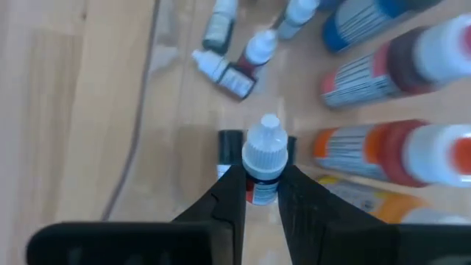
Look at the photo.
Query: Between the white cap near (263,149) and the small bottle near (411,153), which is further from where the shot was taken?
Result: Farther: the small bottle
Query: Say the depth of the yellow bottle near (398,208). Answer in meters.
Result: It's about 0.12 m away.
Query: would the white cap near (263,149) be more than 0.032 m across
(yes/no)
Result: no
